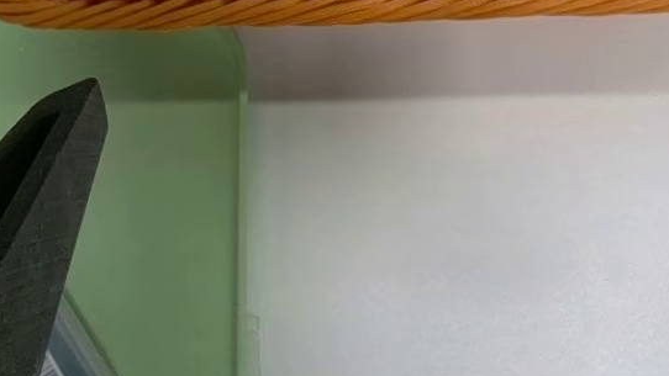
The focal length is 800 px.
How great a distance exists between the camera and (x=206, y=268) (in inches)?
12.44

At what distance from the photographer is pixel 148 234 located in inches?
12.54

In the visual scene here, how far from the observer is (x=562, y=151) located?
31.6 cm

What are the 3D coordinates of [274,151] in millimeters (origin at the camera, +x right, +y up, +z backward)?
(-24, 15, -322)

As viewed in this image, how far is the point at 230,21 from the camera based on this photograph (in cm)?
23.9

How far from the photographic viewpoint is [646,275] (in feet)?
1.01

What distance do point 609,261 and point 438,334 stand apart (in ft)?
0.23

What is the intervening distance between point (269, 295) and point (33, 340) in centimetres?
22.4

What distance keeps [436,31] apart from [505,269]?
9.9 centimetres

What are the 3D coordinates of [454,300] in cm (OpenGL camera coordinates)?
(4.7, -4.3, -31.2)

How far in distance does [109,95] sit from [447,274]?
153mm

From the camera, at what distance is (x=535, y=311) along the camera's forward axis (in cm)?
31.0

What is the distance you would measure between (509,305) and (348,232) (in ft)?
0.22

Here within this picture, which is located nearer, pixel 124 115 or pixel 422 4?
pixel 422 4

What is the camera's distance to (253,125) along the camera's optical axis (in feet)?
1.06

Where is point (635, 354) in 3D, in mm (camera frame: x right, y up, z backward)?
(114, -63, -307)

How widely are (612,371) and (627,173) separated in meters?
0.08

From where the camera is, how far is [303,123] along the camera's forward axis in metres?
0.32

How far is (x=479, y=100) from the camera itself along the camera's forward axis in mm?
320

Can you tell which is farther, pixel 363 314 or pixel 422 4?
pixel 363 314
